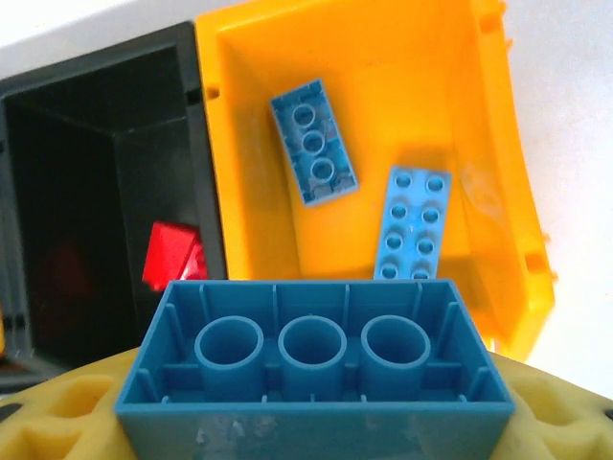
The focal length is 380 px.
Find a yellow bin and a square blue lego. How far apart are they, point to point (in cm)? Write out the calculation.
Yellow bin: pixel (414, 71), depth ≈ 21.1 cm
Square blue lego: pixel (252, 369), depth ≈ 7.2 cm
Difference in the image plane ≈ 13.7 cm
Depth difference = 21.1 − 7.2 = 13.9 cm
Straight-line distance = √(difference in the image plane² + depth difference²) = √(13.7² + 13.9²) = 19.5 cm
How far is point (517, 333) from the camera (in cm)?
14.7
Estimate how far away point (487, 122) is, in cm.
14.1
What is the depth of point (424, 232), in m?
0.194
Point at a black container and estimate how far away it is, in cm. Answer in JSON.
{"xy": [105, 150], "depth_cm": 25.4}
